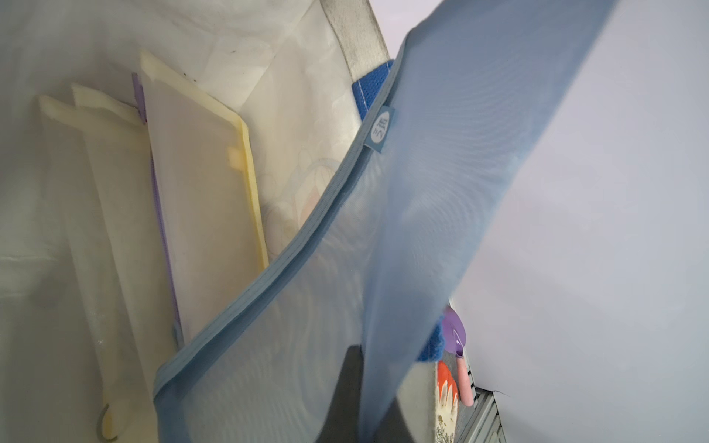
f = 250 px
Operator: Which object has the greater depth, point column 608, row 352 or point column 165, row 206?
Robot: point column 608, row 352
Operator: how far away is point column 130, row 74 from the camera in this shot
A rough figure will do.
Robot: 18 centimetres
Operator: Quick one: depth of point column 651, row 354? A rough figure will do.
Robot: 41 centimetres
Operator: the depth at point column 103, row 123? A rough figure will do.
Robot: 16 centimetres
